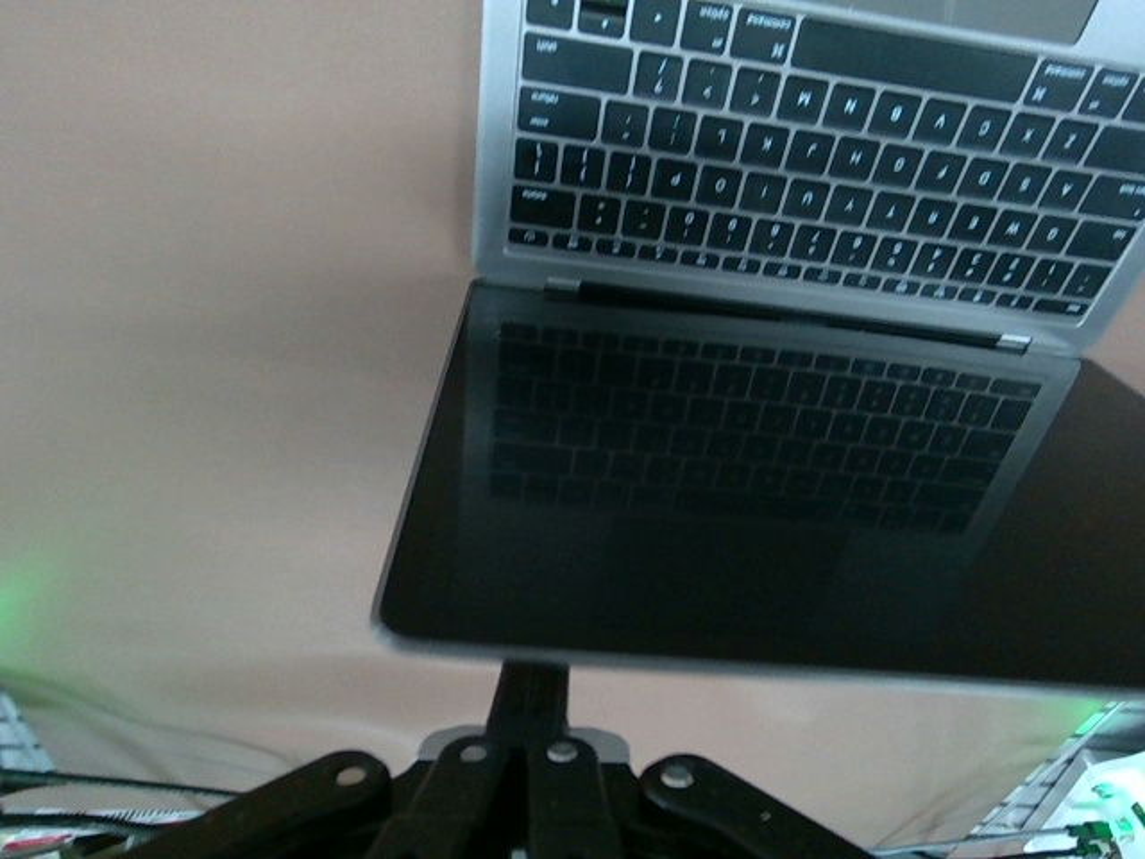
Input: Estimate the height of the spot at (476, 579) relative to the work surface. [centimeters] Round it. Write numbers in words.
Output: nineteen centimetres
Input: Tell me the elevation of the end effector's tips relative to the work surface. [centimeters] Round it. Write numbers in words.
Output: twenty centimetres
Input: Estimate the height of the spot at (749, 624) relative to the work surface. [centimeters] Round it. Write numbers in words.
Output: nineteen centimetres
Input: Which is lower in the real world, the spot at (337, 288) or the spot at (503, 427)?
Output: the spot at (337, 288)
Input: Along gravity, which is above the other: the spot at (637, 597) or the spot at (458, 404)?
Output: the spot at (637, 597)
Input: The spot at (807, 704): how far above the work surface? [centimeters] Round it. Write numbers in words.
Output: zero centimetres
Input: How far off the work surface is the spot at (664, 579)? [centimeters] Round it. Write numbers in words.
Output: eighteen centimetres
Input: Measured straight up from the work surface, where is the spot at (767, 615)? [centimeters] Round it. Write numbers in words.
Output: nineteen centimetres
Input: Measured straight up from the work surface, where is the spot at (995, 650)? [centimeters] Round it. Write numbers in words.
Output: twenty centimetres
